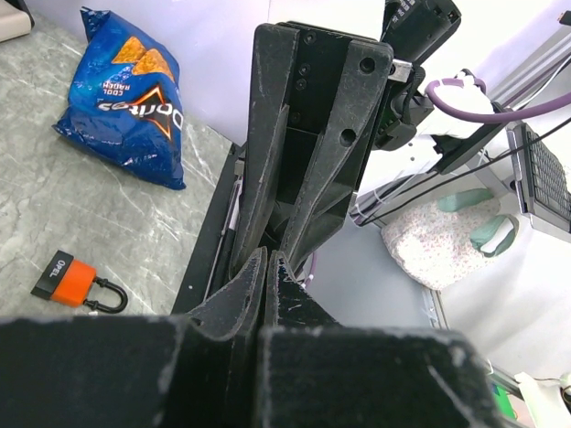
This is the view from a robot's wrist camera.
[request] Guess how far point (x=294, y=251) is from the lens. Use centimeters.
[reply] ~15.9 cm
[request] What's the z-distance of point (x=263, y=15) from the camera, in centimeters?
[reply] ~59.6 cm
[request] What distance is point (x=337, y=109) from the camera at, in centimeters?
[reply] ~16.8 cm
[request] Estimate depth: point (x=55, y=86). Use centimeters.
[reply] ~49.7 cm
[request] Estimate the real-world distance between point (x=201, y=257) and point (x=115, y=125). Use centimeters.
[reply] ~20.7 cm
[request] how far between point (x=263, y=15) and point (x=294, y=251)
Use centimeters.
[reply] ~56.1 cm
